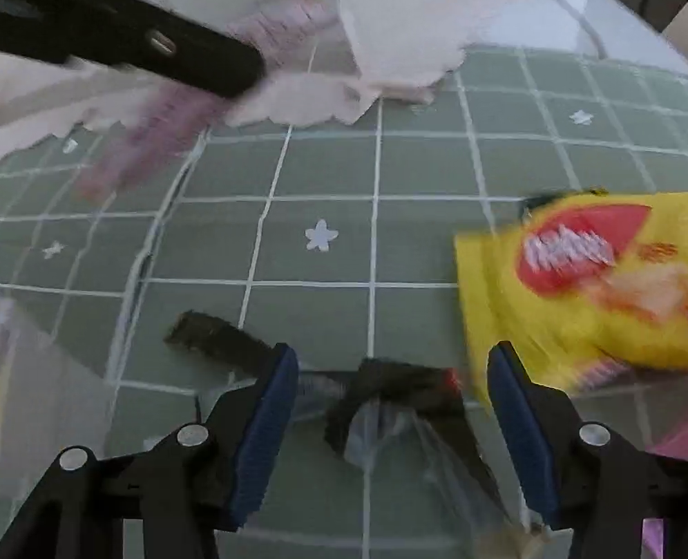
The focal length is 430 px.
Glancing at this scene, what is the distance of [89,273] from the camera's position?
0.601 feet

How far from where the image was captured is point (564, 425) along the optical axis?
7.7 centimetres

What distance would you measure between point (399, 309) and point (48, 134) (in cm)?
30.6

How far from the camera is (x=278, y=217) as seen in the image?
192 millimetres

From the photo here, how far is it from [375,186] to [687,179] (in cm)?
18.5

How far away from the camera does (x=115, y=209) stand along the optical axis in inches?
8.16

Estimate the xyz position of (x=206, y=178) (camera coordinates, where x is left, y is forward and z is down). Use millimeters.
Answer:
(73, 212, -52)

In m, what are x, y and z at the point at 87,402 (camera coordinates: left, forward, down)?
(0.102, 0.142, 0.050)

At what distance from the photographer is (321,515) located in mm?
121

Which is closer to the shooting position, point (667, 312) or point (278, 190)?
point (667, 312)

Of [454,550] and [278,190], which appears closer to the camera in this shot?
[454,550]

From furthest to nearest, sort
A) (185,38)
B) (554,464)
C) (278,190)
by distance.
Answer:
(278,190) → (185,38) → (554,464)

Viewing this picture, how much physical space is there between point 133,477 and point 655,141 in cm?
29.7

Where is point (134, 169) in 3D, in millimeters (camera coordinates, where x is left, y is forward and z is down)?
(68, 121, -33)

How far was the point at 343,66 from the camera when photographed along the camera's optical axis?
0.827 ft

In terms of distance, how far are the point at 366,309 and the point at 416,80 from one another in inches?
6.06

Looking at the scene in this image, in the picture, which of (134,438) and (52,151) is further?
(52,151)

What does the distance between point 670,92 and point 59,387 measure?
411mm

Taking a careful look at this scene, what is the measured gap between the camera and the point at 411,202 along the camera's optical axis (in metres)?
0.190

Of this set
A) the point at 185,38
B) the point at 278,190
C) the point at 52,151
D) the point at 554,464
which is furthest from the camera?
the point at 52,151

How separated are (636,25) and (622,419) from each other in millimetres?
433

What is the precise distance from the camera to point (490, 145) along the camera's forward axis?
0.681ft

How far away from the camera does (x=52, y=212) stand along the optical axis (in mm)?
214
